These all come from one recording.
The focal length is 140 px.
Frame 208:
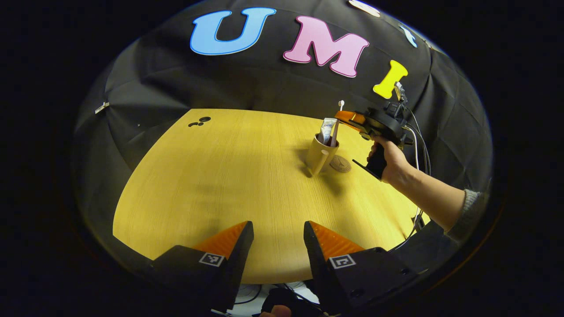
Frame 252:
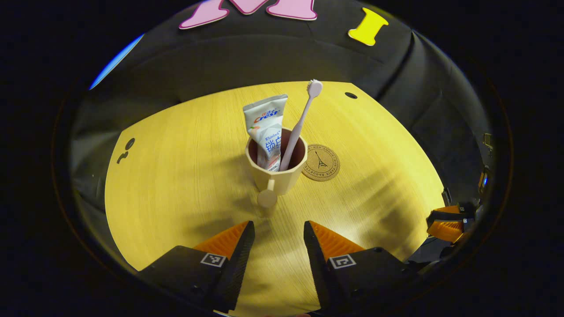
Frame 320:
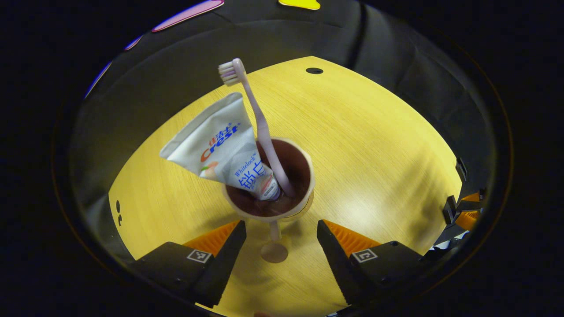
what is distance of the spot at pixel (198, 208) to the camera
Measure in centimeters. I'd estimate 21.4 centimeters.
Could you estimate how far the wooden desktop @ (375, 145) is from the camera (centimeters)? Looks like 23.3 centimeters.
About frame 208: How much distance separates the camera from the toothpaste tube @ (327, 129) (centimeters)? Its depth is about 36.8 centimeters.
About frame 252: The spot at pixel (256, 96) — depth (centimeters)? Its depth is about 39.9 centimeters.
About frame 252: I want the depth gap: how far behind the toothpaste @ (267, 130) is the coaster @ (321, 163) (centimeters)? The gap is 13.1 centimeters.
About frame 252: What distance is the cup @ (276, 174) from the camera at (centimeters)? Maybe 15.7 centimeters.
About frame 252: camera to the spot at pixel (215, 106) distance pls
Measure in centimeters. It's roughly 36.7 centimeters from the lens.
